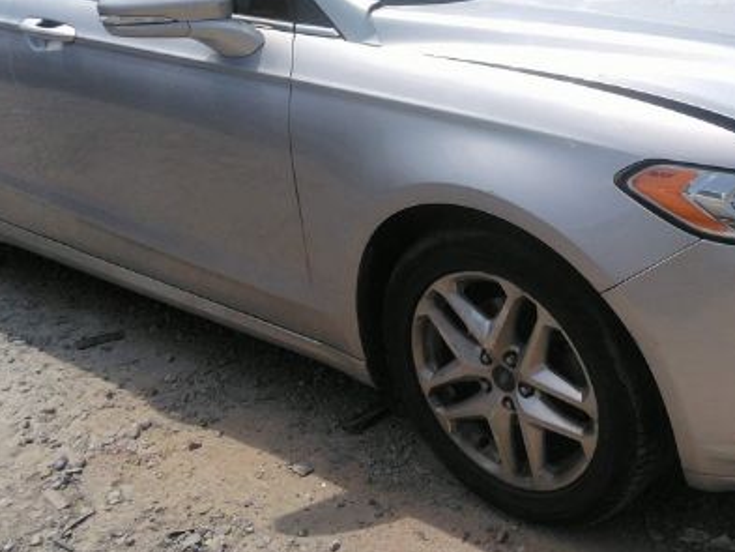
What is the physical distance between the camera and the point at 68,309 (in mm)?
4515

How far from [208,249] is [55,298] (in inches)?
56.0

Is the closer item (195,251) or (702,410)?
(702,410)

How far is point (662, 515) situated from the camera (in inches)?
113

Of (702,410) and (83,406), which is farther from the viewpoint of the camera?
(83,406)

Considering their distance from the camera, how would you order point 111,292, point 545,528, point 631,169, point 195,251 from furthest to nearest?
point 111,292 → point 195,251 → point 545,528 → point 631,169

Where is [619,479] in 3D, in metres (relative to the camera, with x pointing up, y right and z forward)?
(-0.42, 0.52, 2.61)

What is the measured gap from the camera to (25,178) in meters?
4.03

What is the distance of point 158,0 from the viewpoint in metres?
2.96

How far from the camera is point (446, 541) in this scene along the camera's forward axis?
9.60 feet

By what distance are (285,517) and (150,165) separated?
3.33 ft

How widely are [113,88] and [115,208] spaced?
14.5 inches

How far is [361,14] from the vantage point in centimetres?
290

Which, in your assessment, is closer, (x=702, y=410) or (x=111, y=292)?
(x=702, y=410)

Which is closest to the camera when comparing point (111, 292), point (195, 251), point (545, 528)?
point (545, 528)

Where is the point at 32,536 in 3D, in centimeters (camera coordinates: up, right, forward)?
(-63, -82, 326)

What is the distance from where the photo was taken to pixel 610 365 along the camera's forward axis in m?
2.49

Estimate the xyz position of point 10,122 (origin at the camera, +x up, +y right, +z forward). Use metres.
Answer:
(0.47, -1.09, 3.97)

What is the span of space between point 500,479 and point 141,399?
4.36 feet

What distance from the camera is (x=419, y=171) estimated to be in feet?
8.78

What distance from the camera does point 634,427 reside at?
252 cm

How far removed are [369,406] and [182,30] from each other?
1.17 m

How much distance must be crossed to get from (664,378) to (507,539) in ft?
2.22
